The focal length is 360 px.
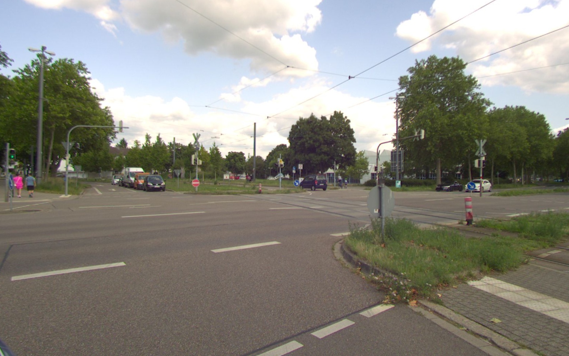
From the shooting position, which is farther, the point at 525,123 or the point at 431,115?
the point at 525,123

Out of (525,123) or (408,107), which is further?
(525,123)

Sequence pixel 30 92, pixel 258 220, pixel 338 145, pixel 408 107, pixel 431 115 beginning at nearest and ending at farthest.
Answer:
pixel 258 220 → pixel 30 92 → pixel 431 115 → pixel 408 107 → pixel 338 145

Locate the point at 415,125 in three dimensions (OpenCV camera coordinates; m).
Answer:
(17.42, -6.80, 47.72)

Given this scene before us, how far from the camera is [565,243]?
7956 mm

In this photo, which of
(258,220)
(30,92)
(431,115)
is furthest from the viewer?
(431,115)

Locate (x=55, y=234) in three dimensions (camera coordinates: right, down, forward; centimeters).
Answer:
(-559, 134, 885)

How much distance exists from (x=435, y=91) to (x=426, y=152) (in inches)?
433

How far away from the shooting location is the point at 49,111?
3531 cm

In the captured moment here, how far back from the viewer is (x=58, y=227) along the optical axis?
992 centimetres

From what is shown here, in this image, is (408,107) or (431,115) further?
(408,107)

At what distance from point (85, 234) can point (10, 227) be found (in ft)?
9.51

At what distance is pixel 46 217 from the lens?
1236 centimetres

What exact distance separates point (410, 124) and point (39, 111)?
4156 cm

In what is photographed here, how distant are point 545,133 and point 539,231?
82801 mm

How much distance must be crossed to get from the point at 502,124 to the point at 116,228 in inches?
2821

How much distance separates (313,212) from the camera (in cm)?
1438

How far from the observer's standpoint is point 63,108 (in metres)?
34.0

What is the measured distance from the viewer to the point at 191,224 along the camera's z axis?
10521 mm

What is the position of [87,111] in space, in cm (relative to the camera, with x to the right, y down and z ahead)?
(-2001, -661, 3642)

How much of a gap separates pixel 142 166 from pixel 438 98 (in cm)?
4294

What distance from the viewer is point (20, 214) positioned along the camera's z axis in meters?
13.4

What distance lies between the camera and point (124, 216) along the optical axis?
41.7 feet
